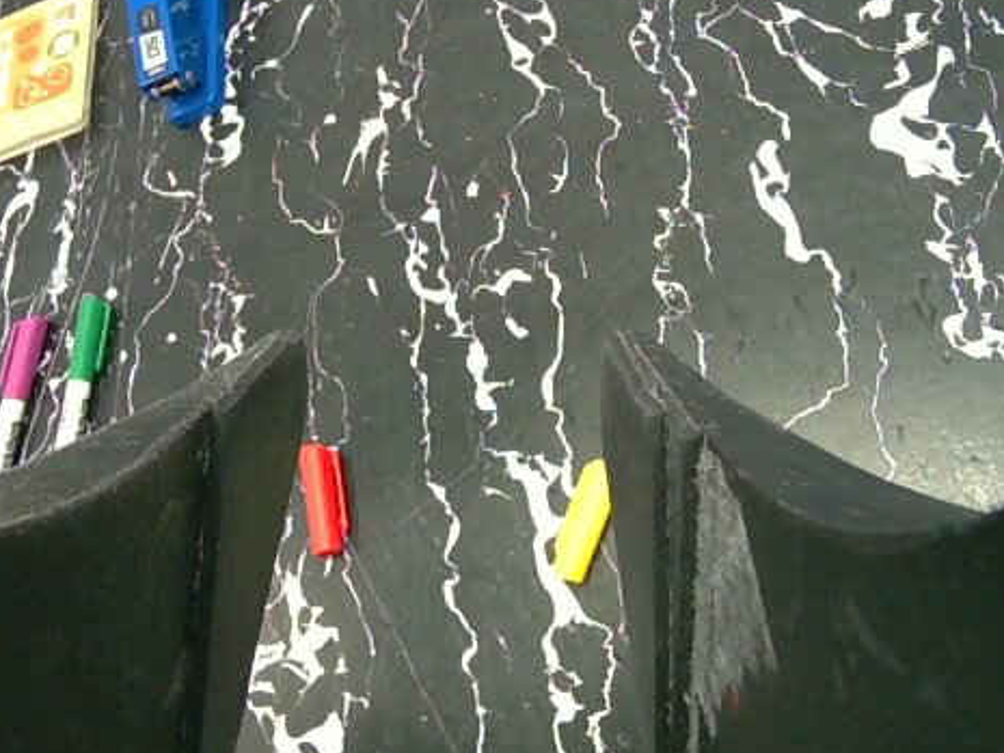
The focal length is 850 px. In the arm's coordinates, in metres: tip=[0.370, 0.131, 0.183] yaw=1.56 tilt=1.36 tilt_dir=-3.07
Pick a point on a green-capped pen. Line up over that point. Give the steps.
Green-capped pen: at (96, 313)
Going straight down, the gripper lands at: (644, 506)
Offset right in the image ≈ -0.246 m
Offset up in the image ≈ 0.103 m
Image right, in the arm's axes = (cos(yaw), sin(yaw)) = (cos(1.56), sin(1.56)) = (0.011, 1.000)
Image up, in the arm's axes = (-sin(yaw), cos(yaw)) = (-1.000, 0.011)
Move = offset right · image right + offset up · image up = -0.246 · (0.011, 1.000) + 0.103 · (-1.000, 0.011) = (-0.106, -0.245) m
New position = tip + move = (0.370, 0.131) + (-0.106, -0.245) = (0.264, -0.114) m
Distance to move = √((-0.106)² + (-0.245)²) = 0.267 m
Already lined up (within 0.02 m)? 0.267 ≥ 0.02, so no
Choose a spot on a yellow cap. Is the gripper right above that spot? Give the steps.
Yellow cap: at (590, 508)
Going straight down, the gripper lands at: (644, 506)
Offset right in the image ≈ -0.017 m
Offset up in the image ≈ 0.000 m
Image right, in the arm's axes = (cos(yaw), sin(yaw)) = (cos(1.56), sin(1.56)) = (0.011, 1.000)
Image up, in the arm's axes = (-sin(yaw), cos(yaw)) = (-1.000, 0.011)
Move = offset right · image right + offset up · image up = -0.017 · (0.011, 1.000) + 0.000 · (-1.000, 0.011) = (0.000, -0.017) m
New position = tip + move = (0.370, 0.131) + (0.000, -0.017) = (0.370, 0.114) m
Distance to move = √(0.000² + (-0.017)²) = 0.017 m
Lined up (within 0.02 m)? 0.017 < 0.02, so yes
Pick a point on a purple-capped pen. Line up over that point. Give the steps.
Purple-capped pen: at (24, 350)
Going straight down, the gripper lands at: (644, 506)
Offset right in the image ≈ -0.285 m
Offset up in the image ≈ 0.090 m
Image right, in the arm's axes = (cos(yaw), sin(yaw)) = (cos(1.56), sin(1.56)) = (0.011, 1.000)
Image up, in the arm's axes = (-sin(yaw), cos(yaw)) = (-1.000, 0.011)
Move = offset right · image right + offset up · image up = -0.285 · (0.011, 1.000) + 0.090 · (-1.000, 0.011) = (-0.093, -0.284) m
New position = tip + move = (0.370, 0.131) + (-0.093, -0.284) = (0.277, -0.153) m
Distance to move = √((-0.093)² + (-0.284)²) = 0.299 m
Already lined up (within 0.02 m)? 0.299 ≥ 0.02, so no
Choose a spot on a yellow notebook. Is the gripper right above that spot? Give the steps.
Yellow notebook: at (33, 76)
Going straight down, the gripper lands at: (644, 506)
Offset right in the image ≈ -0.324 m
Offset up in the image ≈ 0.260 m
Image right, in the arm's axes = (cos(yaw), sin(yaw)) = (cos(1.56), sin(1.56)) = (0.011, 1.000)
Image up, in the arm's axes = (-sin(yaw), cos(yaw)) = (-1.000, 0.011)
Move = offset right · image right + offset up · image up = -0.324 · (0.011, 1.000) + 0.260 · (-1.000, 0.011) = (-0.264, -0.321) m
New position = tip + move = (0.370, 0.131) + (-0.264, -0.321) = (0.106, -0.190) m
Distance to move = √((-0.264)² + (-0.321)²) = 0.416 m
Lined up (within 0.02 m)? 0.416 ≥ 0.02, so no
